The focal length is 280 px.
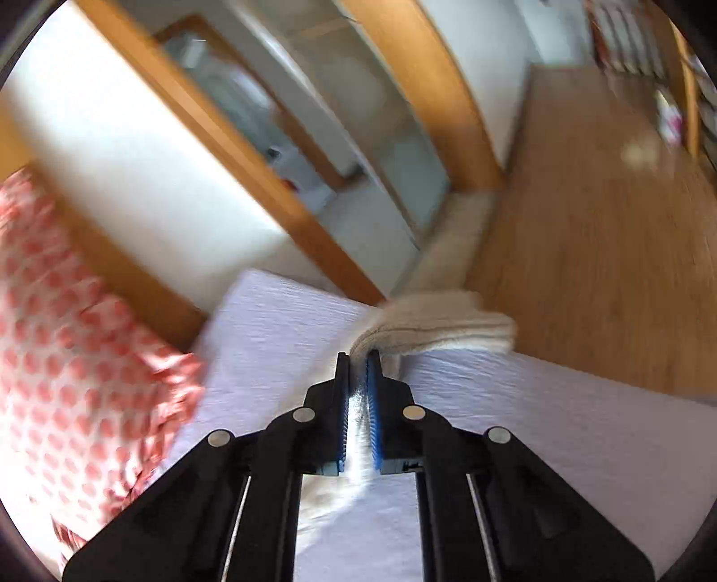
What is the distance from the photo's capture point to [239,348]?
0.30m

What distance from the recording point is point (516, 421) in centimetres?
12.5

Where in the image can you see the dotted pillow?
[67, 358]

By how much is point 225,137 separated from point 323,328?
324 millimetres

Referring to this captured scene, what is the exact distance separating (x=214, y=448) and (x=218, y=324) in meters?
0.34

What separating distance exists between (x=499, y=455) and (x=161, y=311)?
0.41m

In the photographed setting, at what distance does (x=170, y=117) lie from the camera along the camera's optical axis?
0.949 ft

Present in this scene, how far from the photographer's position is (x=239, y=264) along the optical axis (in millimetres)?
419

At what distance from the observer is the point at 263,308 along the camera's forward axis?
1.043 feet

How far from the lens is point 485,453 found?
6.2 cm

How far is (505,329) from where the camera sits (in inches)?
5.86

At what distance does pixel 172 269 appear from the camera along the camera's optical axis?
34.1cm

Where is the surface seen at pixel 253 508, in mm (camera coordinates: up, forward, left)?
(-47, 44, 22)

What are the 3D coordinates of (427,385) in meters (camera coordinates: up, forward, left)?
(-0.060, 0.168, -0.047)

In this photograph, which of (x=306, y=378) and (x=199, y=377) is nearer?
(x=306, y=378)

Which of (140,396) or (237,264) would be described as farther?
(237,264)

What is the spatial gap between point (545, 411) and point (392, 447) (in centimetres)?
11.0

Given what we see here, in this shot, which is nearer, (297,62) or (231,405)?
(231,405)
